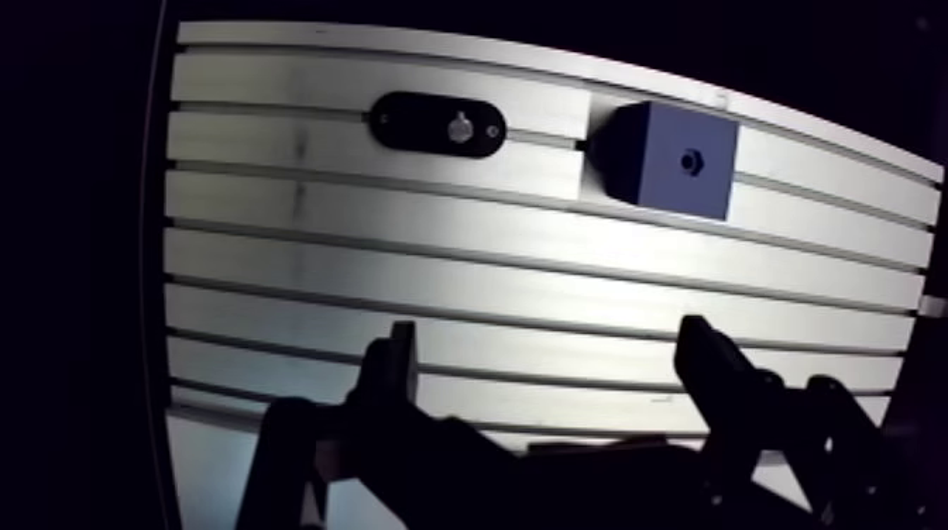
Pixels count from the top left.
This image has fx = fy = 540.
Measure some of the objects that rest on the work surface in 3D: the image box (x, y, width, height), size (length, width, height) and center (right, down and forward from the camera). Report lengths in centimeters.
- blue square block: [588, 103, 150, 117]; [9.4, 7.3, 7.2]; [13.9, -8.1, 39.0] cm

